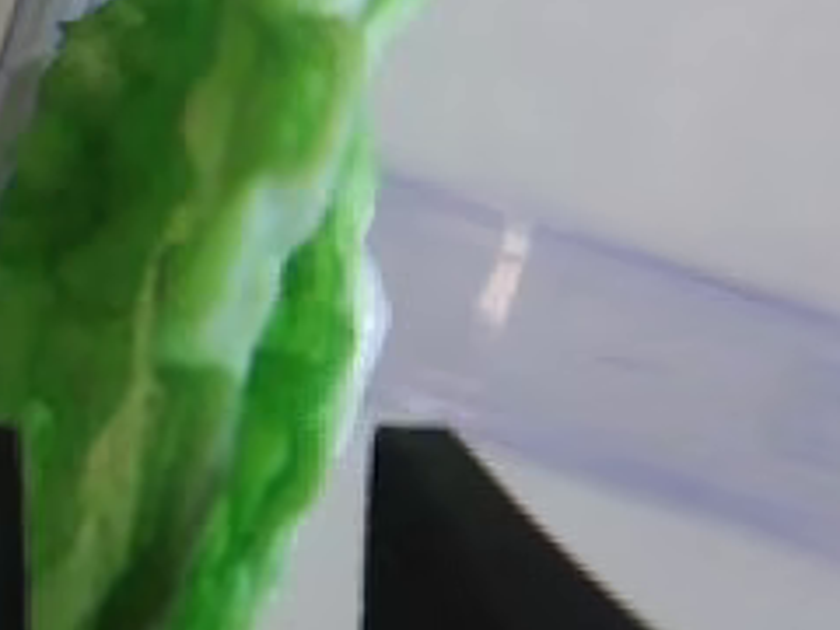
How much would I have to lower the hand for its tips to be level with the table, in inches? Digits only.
4.8
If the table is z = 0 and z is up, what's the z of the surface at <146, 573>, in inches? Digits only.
4.2
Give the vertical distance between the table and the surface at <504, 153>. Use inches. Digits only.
0.0
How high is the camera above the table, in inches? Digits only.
9.2
